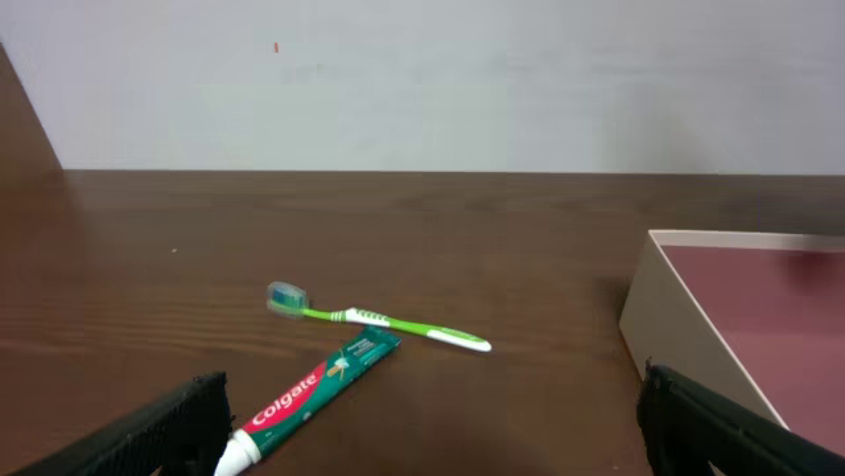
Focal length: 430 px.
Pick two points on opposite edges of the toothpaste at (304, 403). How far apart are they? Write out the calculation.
Physical size ≈ 2.1 cm
Edges: (291, 387), (312, 413)
Size in the image = √((312 − 291)² + (413 − 387)²) = 33 px
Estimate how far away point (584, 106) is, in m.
0.563
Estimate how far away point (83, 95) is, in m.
0.580
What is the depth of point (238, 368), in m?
0.316
